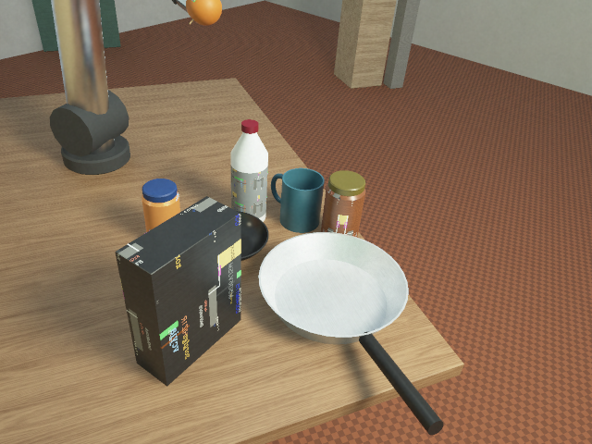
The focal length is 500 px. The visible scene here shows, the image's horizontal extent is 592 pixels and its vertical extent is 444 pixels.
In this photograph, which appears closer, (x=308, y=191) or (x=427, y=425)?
(x=427, y=425)

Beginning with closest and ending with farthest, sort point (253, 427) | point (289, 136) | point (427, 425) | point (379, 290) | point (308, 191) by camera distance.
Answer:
1. point (427, 425)
2. point (253, 427)
3. point (379, 290)
4. point (308, 191)
5. point (289, 136)

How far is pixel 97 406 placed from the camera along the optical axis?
0.654 metres

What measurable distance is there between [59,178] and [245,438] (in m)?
0.709

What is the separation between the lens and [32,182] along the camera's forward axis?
1.044m

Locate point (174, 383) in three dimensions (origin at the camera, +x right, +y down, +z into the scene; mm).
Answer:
(-166, 220, 689)

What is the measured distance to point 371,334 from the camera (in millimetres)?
725

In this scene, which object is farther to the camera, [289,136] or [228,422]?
[289,136]

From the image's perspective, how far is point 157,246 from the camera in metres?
0.597

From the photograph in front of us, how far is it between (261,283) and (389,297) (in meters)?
0.215

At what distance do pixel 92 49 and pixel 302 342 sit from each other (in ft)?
2.201

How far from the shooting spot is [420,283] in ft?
5.920

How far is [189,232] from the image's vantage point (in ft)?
2.038

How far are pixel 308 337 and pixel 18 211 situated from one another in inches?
24.41

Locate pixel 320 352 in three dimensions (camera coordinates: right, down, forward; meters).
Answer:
(0.036, 0.194, 0.747)

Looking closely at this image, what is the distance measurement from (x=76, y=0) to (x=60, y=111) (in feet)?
0.742

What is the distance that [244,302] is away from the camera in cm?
81.8

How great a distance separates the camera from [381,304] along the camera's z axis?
828 mm

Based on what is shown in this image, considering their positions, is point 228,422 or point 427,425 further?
point 228,422

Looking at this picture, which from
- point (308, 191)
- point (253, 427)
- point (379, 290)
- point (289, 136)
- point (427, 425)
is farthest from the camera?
point (289, 136)

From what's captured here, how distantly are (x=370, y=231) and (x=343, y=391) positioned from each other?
1.365 meters

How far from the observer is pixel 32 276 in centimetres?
83.2

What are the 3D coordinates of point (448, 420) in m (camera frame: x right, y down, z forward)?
(0.415, 0.541, 1.377)
